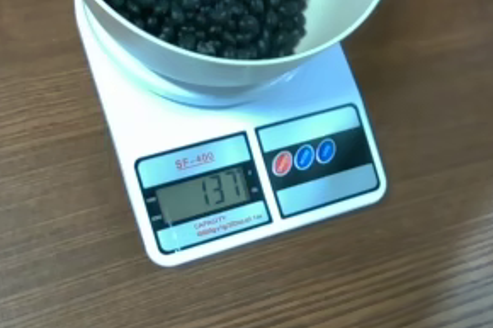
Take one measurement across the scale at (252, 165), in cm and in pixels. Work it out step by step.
Physical size ~ 15.1 cm
Opposite edges: (111, 133), (348, 63)
Size in pixels = sqrt((348 - 111)**2 + (133 - 63)**2) = 247 px
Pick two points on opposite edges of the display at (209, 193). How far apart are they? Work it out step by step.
Physical size ~ 5.1 cm
Opposite edges: (160, 208), (245, 183)
Size in pixels = sqrt((245 - 160)**2 + (208 - 183)**2) = 89 px
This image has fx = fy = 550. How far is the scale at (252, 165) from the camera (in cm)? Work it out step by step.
Depth = focal length * physical size / size in pixels = 550 * 15.1 / 247 = 33.6 cm
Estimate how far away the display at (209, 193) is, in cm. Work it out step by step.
Depth = focal length * physical size / size in pixels = 550 * 5.1 / 89 = 31.5 cm
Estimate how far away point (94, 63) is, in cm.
31.2
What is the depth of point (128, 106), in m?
0.309
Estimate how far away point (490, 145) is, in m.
0.376
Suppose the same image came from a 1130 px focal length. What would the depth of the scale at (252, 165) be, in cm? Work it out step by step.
Depth = focal length * physical size / size in pixels = 1130 * 15.1 / 247 = 69.1 cm
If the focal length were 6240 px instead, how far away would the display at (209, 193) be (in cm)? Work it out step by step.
Depth = focal length * physical size / size in pixels = 6240 * 5.1 / 89 = 357.6 cm
